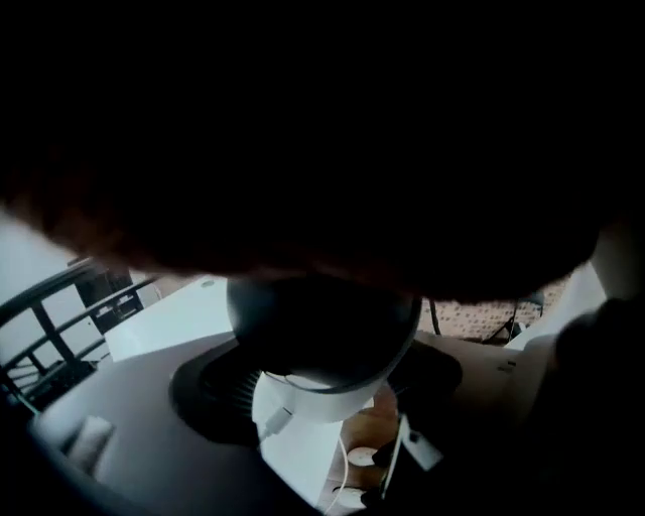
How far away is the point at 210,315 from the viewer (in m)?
0.465

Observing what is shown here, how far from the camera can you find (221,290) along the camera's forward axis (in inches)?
24.41

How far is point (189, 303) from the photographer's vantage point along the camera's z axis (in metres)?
0.503

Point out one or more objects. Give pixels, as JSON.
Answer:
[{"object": "cloth", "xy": [303, 151]}]

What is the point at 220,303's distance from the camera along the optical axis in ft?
1.753
